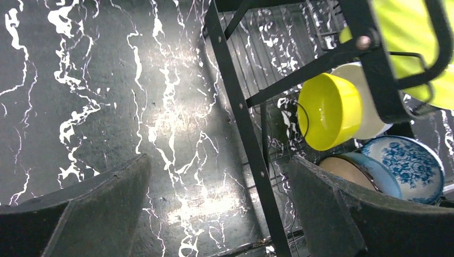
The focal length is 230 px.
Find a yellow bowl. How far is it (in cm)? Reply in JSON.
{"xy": [330, 96], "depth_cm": 36.0}
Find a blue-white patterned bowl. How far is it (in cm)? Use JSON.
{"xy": [402, 153], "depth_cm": 39.1}
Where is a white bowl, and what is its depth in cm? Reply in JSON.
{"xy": [372, 127], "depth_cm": 32.7}
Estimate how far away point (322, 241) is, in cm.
10.0
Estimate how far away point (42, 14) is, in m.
0.301
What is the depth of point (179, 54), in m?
0.351
